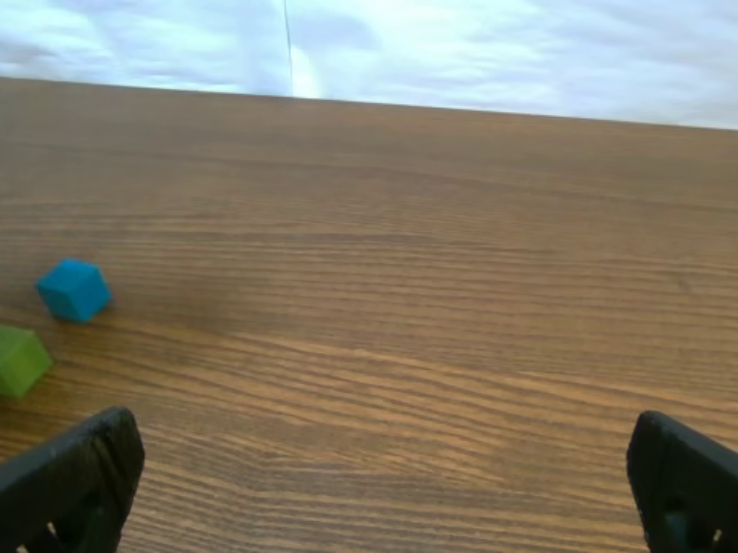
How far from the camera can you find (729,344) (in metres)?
0.297

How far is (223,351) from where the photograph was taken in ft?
0.982

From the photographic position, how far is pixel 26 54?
648mm

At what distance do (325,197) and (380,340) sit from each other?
170 mm

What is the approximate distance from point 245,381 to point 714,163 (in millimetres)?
469

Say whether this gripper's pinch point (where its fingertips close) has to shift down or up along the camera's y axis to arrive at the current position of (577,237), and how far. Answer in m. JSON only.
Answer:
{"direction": "up", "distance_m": 0.062}

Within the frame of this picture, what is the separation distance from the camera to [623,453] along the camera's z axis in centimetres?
24.4

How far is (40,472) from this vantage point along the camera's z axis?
76 millimetres

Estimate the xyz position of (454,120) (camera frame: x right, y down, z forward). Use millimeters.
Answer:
(93, -170, 548)

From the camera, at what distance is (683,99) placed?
515 mm

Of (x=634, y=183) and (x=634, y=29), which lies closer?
(x=634, y=183)

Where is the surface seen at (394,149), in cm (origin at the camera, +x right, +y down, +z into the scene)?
(2.5, -12.5, 49.6)

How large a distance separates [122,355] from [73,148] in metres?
0.312

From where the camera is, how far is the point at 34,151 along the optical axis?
1.661 feet

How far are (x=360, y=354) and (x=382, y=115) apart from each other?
0.344 metres

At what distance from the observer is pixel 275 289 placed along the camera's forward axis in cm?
34.1

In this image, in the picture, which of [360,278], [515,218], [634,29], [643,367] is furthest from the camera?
[634,29]

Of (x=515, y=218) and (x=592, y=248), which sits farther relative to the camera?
(x=515, y=218)

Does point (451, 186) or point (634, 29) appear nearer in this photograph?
point (451, 186)

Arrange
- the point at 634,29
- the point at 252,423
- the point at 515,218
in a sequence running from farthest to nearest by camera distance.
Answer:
the point at 634,29
the point at 515,218
the point at 252,423

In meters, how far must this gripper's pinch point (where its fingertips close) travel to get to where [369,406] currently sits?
0.173

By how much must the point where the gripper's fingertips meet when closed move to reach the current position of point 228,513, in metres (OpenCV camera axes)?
(-0.065, 0.075, 0.125)

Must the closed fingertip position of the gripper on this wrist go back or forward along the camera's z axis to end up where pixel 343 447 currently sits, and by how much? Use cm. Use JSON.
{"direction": "forward", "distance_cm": 15.1}

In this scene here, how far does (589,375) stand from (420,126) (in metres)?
0.341

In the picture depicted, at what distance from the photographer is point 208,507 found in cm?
22.7

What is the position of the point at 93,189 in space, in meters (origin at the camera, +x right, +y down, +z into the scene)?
(-0.242, -0.076, 0.447)

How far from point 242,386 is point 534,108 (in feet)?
1.469
